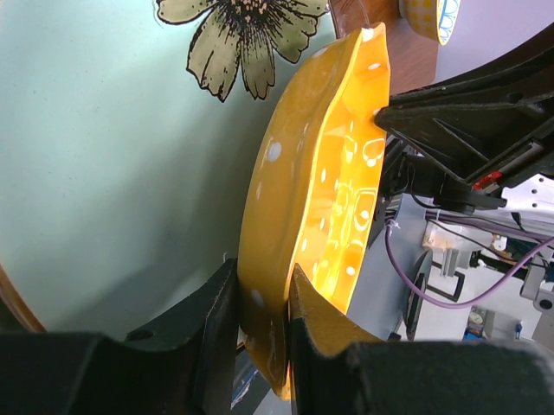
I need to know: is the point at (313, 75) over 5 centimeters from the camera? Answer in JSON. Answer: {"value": true}
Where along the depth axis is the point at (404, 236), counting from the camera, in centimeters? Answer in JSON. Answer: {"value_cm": 71.0}
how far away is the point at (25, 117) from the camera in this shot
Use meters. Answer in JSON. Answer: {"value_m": 0.081}
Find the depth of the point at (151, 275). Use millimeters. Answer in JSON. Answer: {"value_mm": 135}
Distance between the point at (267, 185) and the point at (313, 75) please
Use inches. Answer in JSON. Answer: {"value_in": 1.8}
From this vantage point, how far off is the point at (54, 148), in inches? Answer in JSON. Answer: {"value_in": 3.6}
